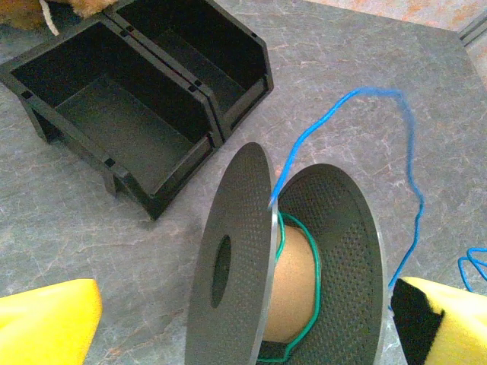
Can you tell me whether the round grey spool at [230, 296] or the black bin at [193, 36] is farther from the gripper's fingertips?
black bin

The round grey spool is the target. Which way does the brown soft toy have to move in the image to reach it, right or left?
right

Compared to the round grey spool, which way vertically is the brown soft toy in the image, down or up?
up

